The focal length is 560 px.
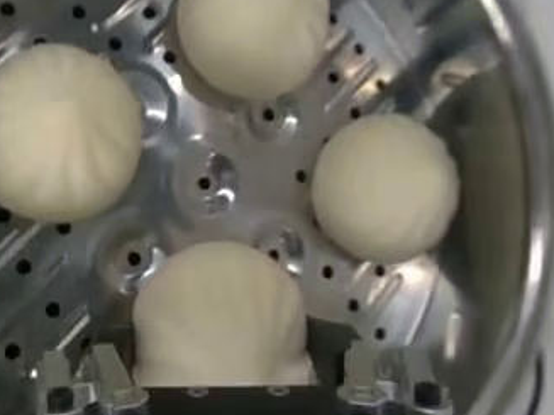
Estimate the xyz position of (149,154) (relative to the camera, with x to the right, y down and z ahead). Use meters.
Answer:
(-0.062, -0.026, 0.267)

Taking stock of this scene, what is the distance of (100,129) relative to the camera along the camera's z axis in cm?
21.8

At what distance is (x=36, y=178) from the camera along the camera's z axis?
0.691 ft

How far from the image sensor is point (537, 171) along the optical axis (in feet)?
0.883

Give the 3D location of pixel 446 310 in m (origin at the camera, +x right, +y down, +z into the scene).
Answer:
(0.084, 0.052, 0.294)

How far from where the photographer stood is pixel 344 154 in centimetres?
28.2

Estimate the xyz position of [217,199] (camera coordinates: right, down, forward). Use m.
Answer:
(-0.030, -0.004, 0.279)

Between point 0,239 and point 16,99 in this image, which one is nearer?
point 16,99

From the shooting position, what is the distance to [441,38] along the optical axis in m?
0.293

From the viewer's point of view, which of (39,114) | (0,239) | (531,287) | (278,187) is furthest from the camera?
(278,187)

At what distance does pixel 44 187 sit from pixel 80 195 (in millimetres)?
15

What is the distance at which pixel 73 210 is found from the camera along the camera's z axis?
223 millimetres

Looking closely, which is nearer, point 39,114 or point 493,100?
point 39,114

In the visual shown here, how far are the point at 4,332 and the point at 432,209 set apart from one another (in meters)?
0.205

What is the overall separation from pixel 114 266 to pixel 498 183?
187mm

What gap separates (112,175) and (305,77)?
0.111 metres

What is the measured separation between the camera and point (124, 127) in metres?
0.228

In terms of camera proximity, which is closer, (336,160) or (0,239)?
(0,239)

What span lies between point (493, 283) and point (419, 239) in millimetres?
39

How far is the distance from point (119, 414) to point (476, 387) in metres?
0.169

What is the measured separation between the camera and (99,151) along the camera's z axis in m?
0.218

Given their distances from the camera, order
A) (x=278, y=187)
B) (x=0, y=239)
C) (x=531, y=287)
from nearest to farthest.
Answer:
(x=0, y=239), (x=531, y=287), (x=278, y=187)

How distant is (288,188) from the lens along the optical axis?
0.294 meters
